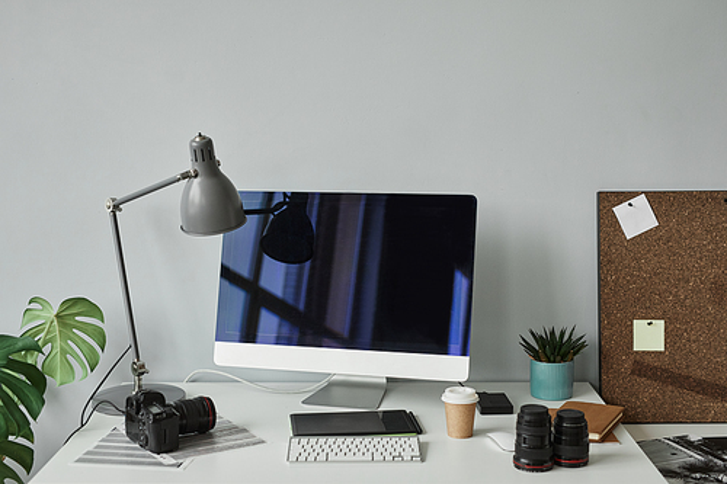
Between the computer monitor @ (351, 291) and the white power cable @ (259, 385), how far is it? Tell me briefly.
Just about 1.3 feet.
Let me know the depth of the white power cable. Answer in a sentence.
That's 8.1 feet.
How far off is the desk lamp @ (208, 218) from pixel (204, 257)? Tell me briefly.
Close to 1.6 feet.
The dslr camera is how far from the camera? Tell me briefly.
Roughly 6.5 feet from the viewpoint.
